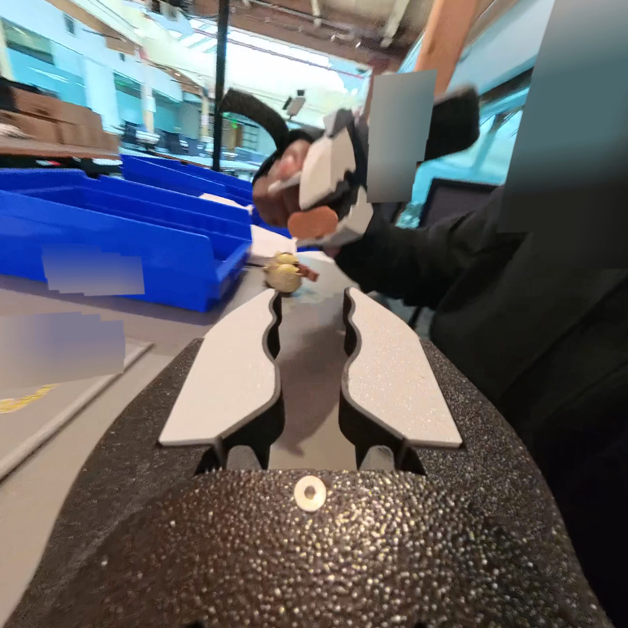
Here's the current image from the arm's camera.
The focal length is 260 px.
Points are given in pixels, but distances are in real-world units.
Query: what is distance between the spot at pixel (x=231, y=602) and the spot at pixel (x=240, y=407)
Roughly is fine.
Result: 36 millimetres.
Query: What is the depth value of the spot at pixel (x=223, y=0)? Roughly is fine.
Result: 1113 millimetres.
Query: distance camera the booklet at (x=51, y=408)
Roughly is fine.
Result: 187 millimetres.
